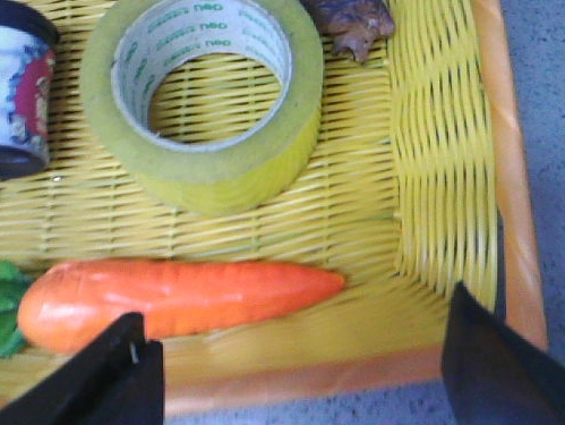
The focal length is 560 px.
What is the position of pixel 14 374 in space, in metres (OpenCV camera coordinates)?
(-0.109, 0.065, 0.231)

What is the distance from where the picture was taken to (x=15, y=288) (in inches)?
9.68

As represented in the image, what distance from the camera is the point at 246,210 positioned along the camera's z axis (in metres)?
0.284

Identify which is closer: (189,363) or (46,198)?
(189,363)

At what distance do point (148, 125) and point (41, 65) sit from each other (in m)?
0.059

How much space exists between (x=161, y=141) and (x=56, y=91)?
0.105 meters

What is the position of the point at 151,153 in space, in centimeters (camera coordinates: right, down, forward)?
(-5.6, -2.5, 24.0)

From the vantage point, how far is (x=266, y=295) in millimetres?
247

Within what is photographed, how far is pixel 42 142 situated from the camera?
0.893 ft

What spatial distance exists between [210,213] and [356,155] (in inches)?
3.21

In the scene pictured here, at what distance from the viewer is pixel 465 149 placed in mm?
244

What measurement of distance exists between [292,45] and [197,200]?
3.26 inches

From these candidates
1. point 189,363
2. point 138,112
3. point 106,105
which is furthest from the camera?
point 138,112

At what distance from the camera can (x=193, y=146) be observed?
239mm

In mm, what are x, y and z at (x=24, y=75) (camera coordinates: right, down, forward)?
(-124, -66, 271)

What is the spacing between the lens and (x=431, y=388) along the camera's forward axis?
0.266 meters

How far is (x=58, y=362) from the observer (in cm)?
23.7

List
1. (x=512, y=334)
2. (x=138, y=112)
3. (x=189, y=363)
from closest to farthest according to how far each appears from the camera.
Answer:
(x=512, y=334)
(x=189, y=363)
(x=138, y=112)

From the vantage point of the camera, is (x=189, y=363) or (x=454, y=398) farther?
(x=189, y=363)

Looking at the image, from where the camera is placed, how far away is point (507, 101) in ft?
0.746

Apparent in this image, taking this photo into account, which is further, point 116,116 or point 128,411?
point 116,116

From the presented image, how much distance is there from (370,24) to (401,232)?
10.8 centimetres

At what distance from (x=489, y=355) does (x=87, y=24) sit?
0.978 ft
